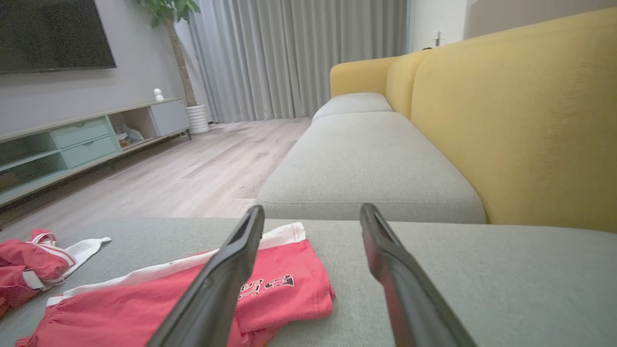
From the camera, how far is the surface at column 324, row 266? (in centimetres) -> Roughly 31.2 cm
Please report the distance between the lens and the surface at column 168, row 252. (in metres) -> Roughly 0.377 m
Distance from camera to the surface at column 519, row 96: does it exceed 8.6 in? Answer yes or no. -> Yes
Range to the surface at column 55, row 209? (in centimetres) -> Roughly 151.8 cm
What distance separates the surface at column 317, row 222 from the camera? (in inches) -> Roughly 16.7 in
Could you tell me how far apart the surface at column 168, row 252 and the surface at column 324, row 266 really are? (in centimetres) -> Roughly 25.3 cm
